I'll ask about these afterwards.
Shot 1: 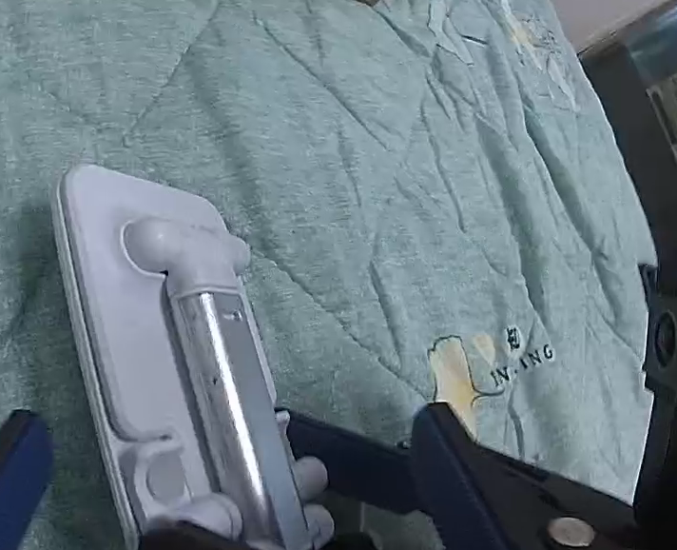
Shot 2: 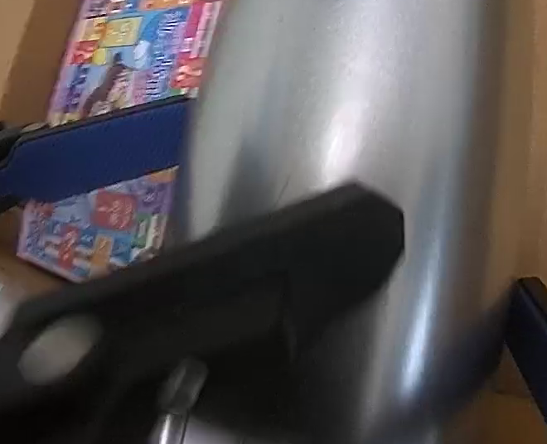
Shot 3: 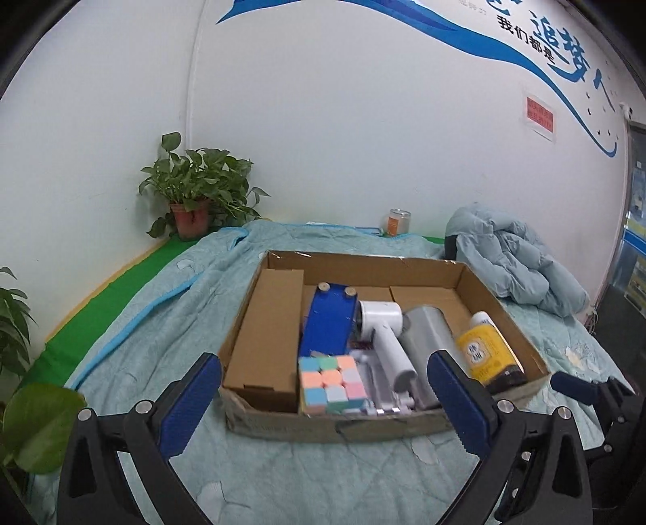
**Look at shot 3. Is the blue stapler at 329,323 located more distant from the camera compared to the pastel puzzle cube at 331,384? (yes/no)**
yes

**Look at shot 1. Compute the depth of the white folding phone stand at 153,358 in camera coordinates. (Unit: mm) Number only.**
124

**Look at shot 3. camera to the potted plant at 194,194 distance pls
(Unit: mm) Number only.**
654

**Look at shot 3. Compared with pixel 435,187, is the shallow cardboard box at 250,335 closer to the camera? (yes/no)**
yes

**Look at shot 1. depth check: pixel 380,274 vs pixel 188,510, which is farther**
pixel 380,274

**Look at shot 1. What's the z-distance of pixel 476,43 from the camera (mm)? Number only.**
385

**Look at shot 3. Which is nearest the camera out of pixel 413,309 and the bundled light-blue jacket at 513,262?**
pixel 413,309

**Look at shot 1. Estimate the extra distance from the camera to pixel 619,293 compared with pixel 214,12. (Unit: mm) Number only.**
225

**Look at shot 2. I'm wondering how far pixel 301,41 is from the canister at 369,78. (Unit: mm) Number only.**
16

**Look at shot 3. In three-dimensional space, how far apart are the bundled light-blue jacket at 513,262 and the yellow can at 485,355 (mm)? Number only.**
411

